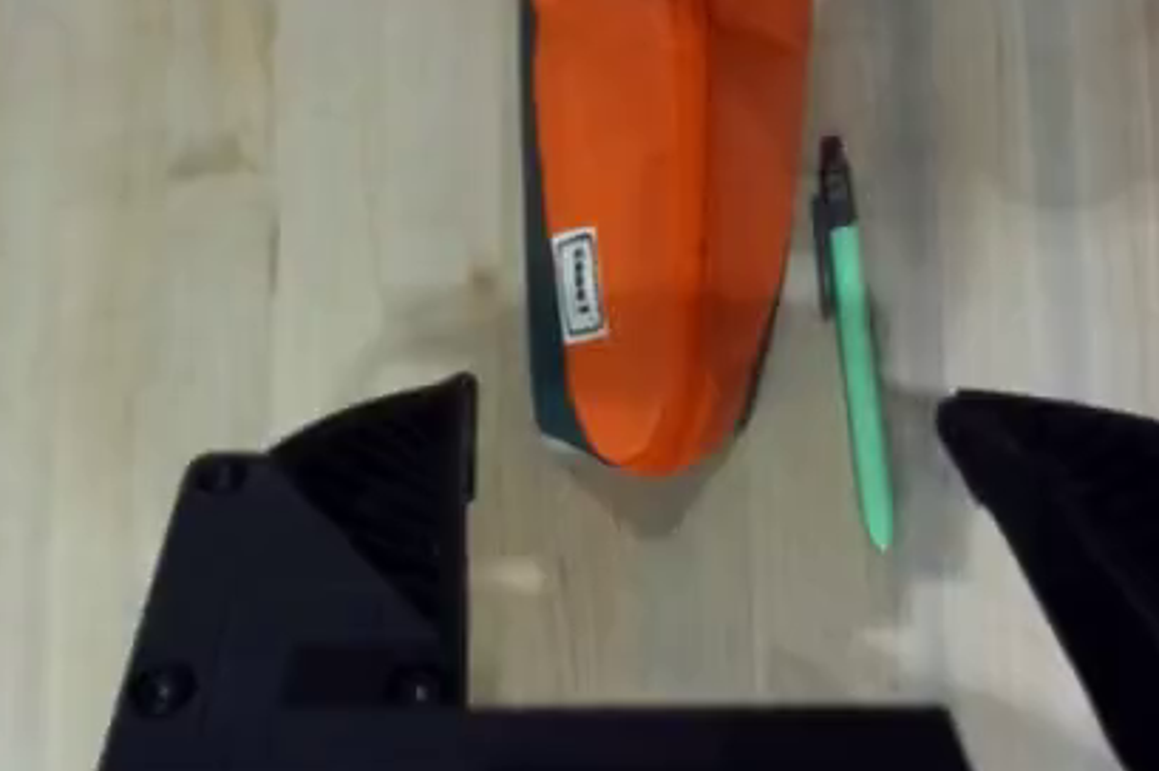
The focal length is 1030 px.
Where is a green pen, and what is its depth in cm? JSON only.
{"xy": [834, 202], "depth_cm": 37.1}
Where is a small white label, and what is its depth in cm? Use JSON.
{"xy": [576, 245], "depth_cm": 34.7}
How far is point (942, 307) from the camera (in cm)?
36.9
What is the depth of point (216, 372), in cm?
41.1
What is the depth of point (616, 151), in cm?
33.1
